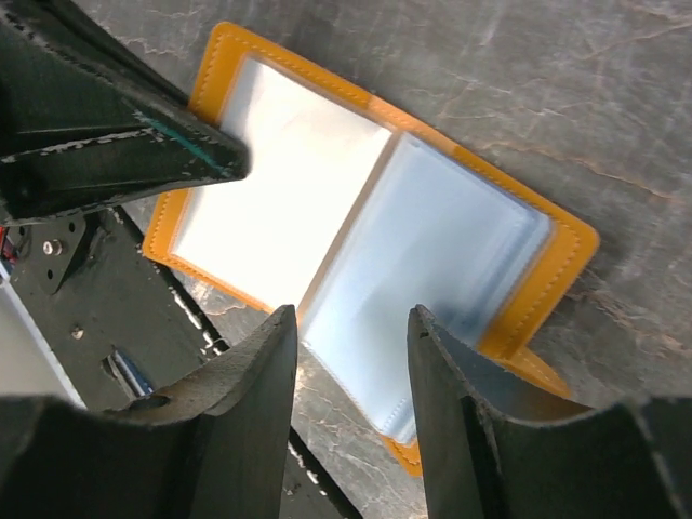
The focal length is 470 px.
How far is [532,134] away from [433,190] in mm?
39

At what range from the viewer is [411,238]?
163mm

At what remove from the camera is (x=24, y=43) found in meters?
0.14

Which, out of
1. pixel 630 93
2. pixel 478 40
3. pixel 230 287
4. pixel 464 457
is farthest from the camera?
pixel 230 287

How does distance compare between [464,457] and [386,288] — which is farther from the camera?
[386,288]

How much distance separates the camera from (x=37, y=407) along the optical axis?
3.4 cm

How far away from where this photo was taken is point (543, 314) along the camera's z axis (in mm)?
144

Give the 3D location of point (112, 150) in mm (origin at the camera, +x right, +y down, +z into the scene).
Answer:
(-81, -38, 163)

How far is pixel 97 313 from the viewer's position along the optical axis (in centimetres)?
28.3

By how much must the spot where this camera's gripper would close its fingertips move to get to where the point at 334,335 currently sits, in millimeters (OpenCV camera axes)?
(-6, 13, 34)

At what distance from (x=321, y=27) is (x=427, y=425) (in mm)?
164

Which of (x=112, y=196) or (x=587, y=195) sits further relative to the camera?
(x=112, y=196)

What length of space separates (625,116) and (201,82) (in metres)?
0.14

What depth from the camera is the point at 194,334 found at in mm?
248

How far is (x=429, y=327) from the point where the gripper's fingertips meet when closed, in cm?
3.6

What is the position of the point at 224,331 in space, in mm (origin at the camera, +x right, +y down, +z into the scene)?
(-61, 36, 237)

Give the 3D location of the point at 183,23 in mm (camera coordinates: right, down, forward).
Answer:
(-81, -117, 233)

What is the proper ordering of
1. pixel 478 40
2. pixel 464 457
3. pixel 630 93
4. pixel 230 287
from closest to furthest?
pixel 464 457 → pixel 630 93 → pixel 478 40 → pixel 230 287

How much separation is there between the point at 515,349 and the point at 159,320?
192 mm

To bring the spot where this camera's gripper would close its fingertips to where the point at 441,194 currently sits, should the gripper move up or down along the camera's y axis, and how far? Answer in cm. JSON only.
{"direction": "up", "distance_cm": 3.9}

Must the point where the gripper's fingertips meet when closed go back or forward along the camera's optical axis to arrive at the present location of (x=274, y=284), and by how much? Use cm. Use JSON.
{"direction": "forward", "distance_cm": 5.3}

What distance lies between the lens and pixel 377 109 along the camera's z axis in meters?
0.17

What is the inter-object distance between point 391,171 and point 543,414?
0.387ft

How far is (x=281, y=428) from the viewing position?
0.357 ft

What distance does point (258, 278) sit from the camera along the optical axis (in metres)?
0.20

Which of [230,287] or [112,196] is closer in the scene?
[112,196]

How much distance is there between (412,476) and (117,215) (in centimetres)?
21.2
